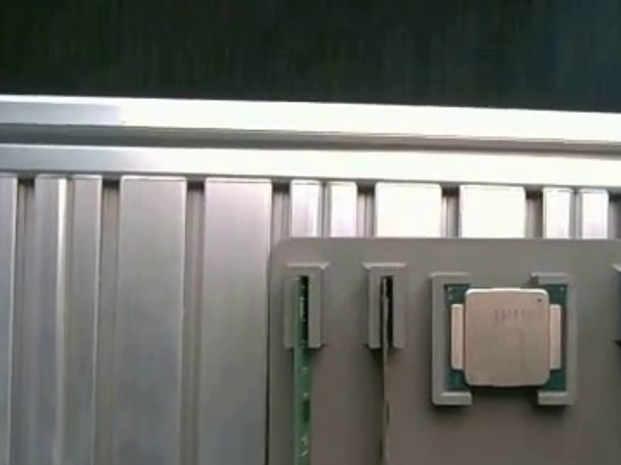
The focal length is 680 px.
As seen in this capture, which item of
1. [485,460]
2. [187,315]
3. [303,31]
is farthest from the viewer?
[303,31]

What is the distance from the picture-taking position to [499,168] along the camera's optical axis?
0.322 m

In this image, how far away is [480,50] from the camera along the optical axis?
1.203 m

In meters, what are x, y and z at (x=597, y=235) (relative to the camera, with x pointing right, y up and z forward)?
(0.136, -0.001, 0.314)

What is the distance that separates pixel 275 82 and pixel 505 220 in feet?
3.060

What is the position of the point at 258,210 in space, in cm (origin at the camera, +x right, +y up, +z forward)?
(-2.4, 1.0, 32.5)

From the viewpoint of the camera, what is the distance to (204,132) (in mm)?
333

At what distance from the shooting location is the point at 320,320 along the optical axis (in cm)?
29.5

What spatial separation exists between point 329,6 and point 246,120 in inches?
37.56

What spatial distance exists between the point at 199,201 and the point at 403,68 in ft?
3.069

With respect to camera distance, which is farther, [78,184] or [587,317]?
[78,184]

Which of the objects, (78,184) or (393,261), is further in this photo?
(78,184)

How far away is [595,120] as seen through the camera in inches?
12.67

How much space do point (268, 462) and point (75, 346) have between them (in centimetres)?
10.5

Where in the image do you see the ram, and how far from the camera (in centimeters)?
(384,398), 30.0 centimeters

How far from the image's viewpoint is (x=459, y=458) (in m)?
0.298

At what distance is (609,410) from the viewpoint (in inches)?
11.71

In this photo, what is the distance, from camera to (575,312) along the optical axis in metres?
0.292
